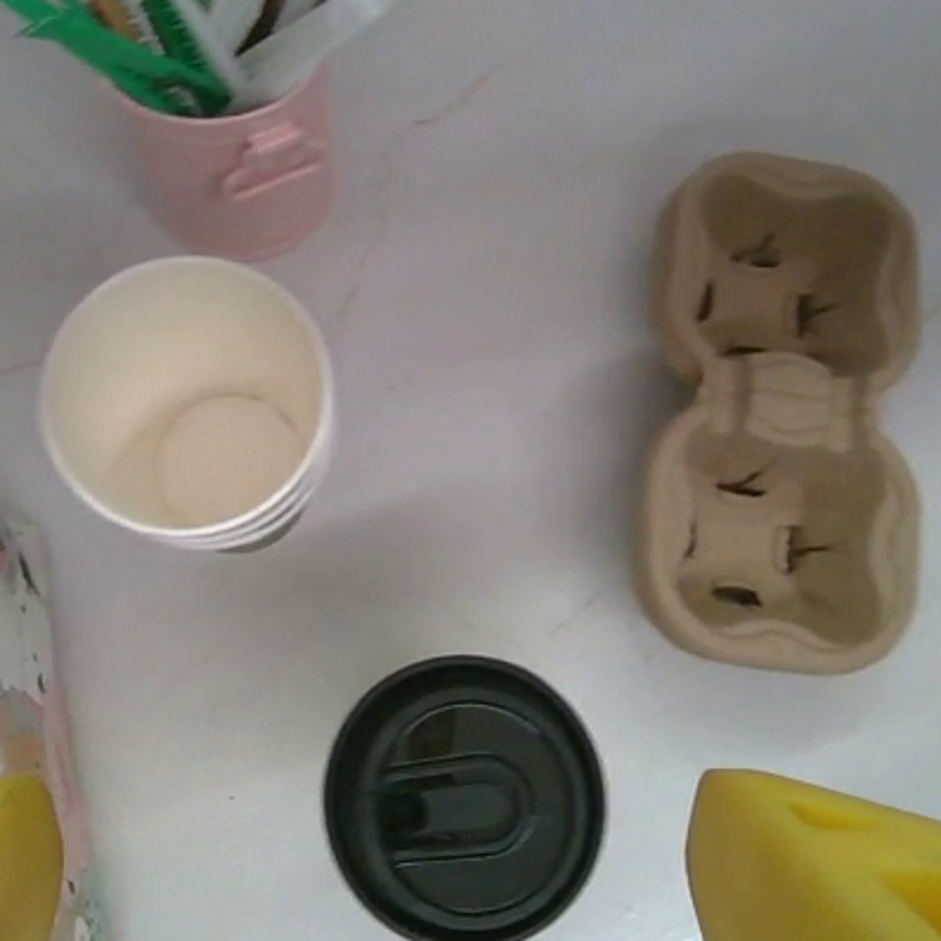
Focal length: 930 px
Is the round black lid to the right of the fingers?
Answer:
yes
Quick one: is the gripper right or left of the brown pulp cup carrier in the frame?
Answer:
left
To land on the brown pulp cup carrier, should the round black lid move up or down on screen?
Answer:
up
Determine whether a 7.8 inches forward translation of the gripper moves the fingertips beyond the point level with the round black lid.
Answer:
yes
